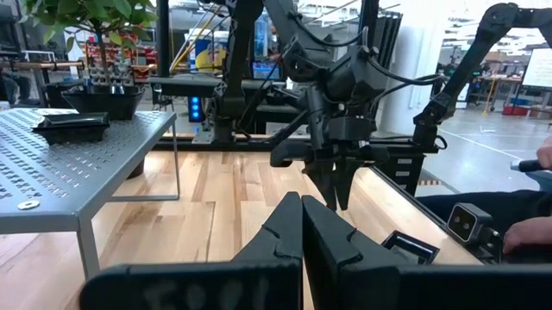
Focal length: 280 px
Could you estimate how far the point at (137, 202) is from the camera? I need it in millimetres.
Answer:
506 millimetres
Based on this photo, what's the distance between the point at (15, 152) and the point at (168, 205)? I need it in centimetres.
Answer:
26.3 centimetres
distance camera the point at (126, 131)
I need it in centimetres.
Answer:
35.1 centimetres
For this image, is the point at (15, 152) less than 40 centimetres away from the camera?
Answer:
yes
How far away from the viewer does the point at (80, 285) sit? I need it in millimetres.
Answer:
317 millimetres
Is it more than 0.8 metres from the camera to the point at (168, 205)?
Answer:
no
